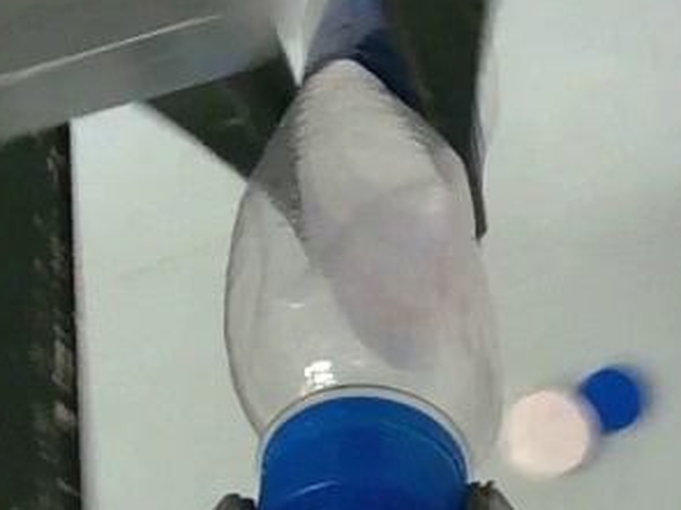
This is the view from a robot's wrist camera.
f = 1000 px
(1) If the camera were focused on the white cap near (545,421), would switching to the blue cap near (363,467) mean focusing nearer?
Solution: yes
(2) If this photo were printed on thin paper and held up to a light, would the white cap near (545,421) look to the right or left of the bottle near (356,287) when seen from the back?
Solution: left
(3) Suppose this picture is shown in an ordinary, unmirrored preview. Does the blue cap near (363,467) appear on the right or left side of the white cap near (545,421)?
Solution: left
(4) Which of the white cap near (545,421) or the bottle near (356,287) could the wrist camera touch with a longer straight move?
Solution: the white cap
